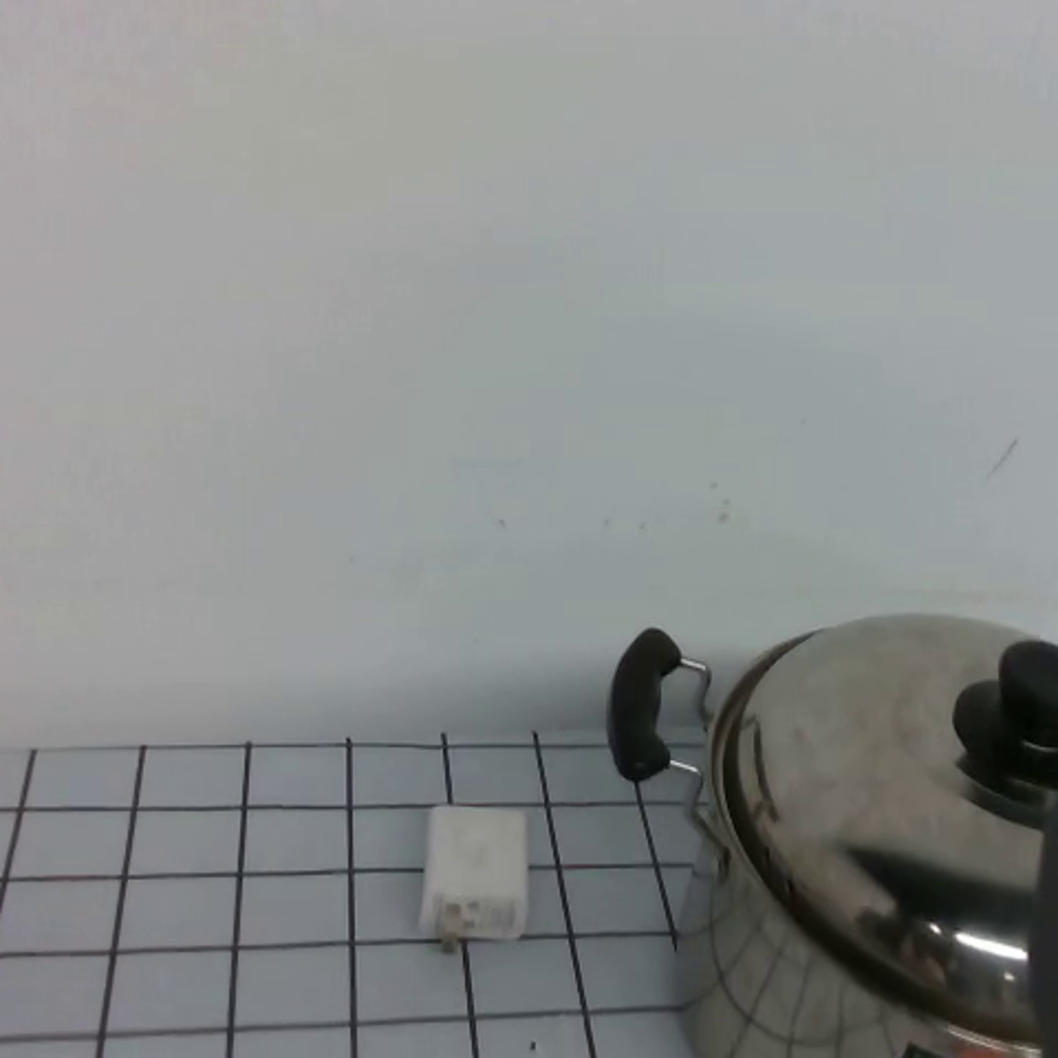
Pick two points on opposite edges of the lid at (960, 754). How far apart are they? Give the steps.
Real span ≈ 13.5 cm
Edges: (824, 945), (1041, 642)
Apparent span = √((1041 − 824)² + (945 − 642)²) = 373 px
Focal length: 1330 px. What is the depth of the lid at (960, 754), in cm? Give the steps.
Distance = focal length × real span ÷ apparent span = 1330 × 13.5 ÷ 373 = 48.1 cm
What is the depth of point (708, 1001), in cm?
53.0
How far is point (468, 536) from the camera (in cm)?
64.1
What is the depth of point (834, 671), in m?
0.53
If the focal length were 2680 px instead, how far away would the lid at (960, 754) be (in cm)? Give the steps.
Distance = focal length × real span ÷ apparent span = 2680 × 13.5 ÷ 373 = 97.0 cm
